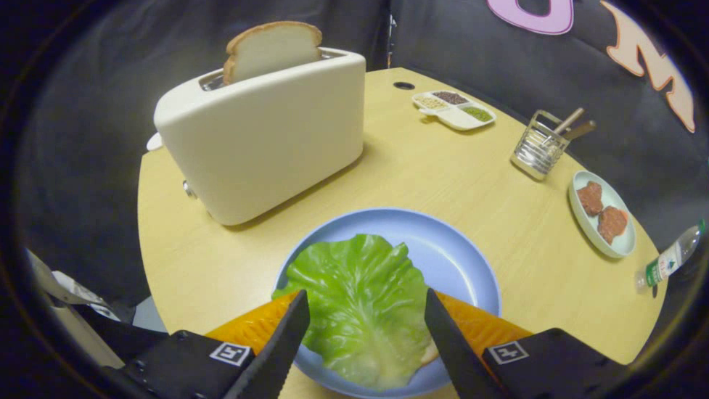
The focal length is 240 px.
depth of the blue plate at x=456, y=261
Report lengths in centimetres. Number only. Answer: 21.7
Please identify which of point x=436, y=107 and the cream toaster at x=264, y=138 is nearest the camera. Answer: cream toaster at x=264, y=138
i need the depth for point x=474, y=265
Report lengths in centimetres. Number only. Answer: 20.6
